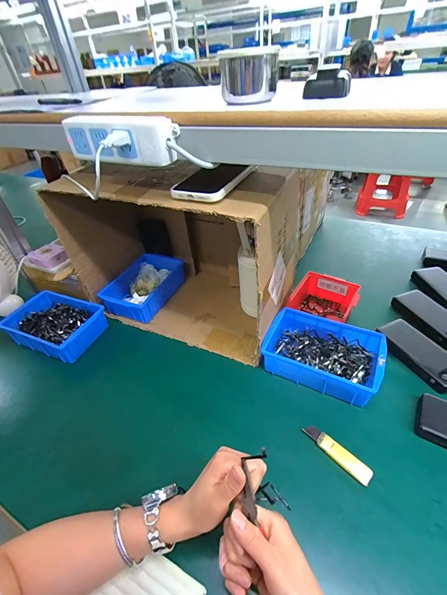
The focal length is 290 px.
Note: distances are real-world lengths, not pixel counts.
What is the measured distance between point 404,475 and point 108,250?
727mm

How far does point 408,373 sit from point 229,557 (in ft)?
1.396

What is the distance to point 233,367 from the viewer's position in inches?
22.90

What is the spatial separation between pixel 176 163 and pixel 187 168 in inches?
1.51

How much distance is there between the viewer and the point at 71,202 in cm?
56.0

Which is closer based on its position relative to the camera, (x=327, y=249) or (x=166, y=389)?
(x=166, y=389)

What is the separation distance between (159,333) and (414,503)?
0.527 meters

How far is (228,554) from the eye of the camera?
293mm

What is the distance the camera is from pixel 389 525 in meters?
0.368

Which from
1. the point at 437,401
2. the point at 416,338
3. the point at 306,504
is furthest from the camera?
the point at 416,338

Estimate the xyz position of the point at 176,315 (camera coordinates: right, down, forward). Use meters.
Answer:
(-0.115, 0.044, 0.700)

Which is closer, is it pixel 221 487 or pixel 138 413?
pixel 221 487

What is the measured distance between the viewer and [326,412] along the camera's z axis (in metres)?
0.486

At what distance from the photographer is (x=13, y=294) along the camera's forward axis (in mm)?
768

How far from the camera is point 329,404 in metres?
0.498

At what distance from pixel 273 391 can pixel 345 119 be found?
42.9cm

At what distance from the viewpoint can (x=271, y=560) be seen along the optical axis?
269 mm

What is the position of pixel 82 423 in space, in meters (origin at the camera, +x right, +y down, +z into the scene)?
(-0.265, 0.236, 0.536)

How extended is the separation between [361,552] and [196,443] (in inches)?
10.16

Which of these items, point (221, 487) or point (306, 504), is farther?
point (306, 504)

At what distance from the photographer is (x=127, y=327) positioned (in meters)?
0.697

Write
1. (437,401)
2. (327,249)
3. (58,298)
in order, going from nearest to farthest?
(437,401)
(58,298)
(327,249)

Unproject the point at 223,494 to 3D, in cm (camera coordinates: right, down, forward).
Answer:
(0.0, 20.5, 29.7)
